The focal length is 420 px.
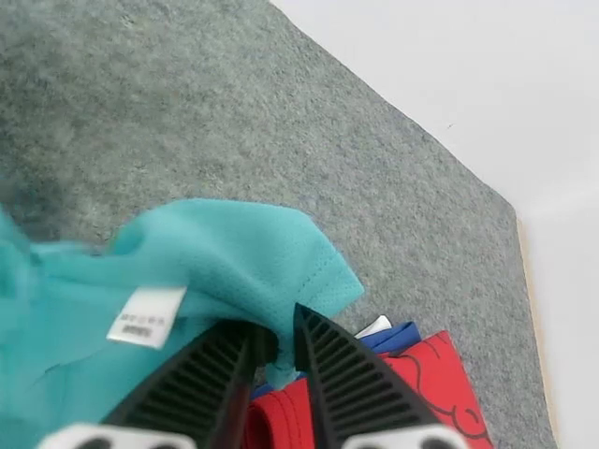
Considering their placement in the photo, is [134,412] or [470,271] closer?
[134,412]

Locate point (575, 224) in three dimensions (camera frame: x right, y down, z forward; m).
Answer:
(0.317, 0.000, 0.503)

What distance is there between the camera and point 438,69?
440 millimetres

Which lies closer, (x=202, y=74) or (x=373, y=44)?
(x=202, y=74)

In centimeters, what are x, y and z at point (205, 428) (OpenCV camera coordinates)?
(-1.9, 3.9, 8.0)

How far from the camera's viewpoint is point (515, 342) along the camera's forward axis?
0.43 meters

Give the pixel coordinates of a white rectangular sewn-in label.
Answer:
(145,317)

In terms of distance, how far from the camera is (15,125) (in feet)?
0.66

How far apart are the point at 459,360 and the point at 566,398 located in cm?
24.8

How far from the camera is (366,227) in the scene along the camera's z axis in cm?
33.8

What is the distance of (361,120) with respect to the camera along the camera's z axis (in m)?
0.38

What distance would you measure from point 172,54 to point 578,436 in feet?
1.64

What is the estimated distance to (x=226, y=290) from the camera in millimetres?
121

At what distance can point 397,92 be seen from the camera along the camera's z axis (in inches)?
18.39

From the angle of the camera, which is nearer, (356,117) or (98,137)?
(98,137)

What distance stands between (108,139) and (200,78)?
0.275ft

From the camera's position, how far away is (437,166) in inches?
17.45

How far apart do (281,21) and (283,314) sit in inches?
12.00
